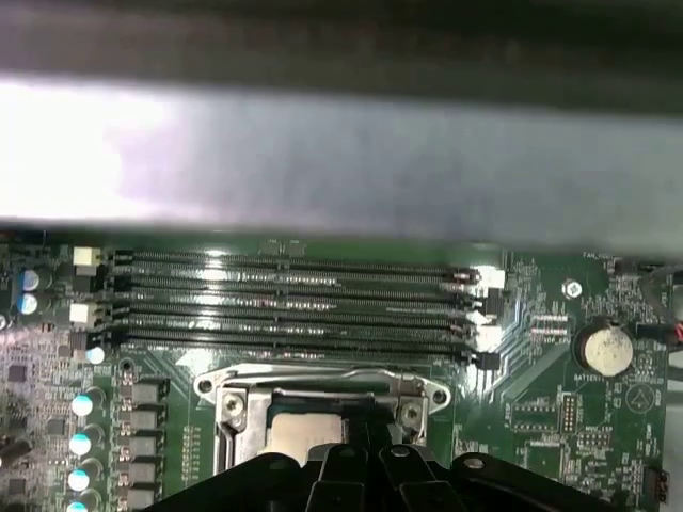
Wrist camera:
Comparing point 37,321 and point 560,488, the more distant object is point 37,321.
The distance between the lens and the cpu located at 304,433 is 6 inches.
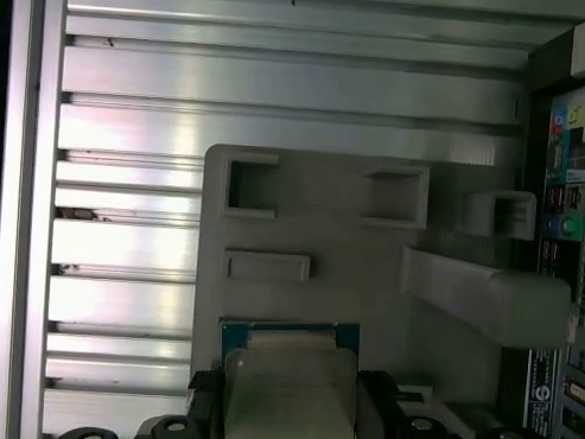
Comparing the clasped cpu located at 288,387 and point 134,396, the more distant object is point 134,396.
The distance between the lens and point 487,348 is 13 inches.
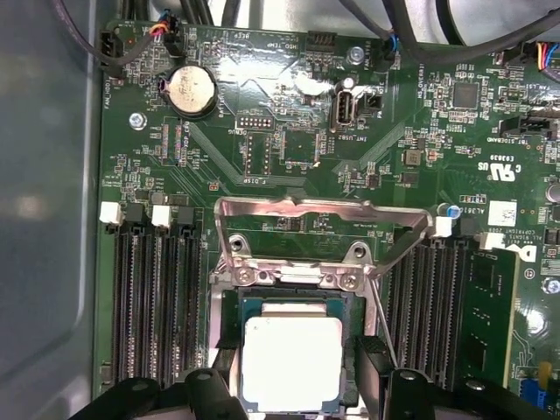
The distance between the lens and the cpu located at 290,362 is 6 inches.
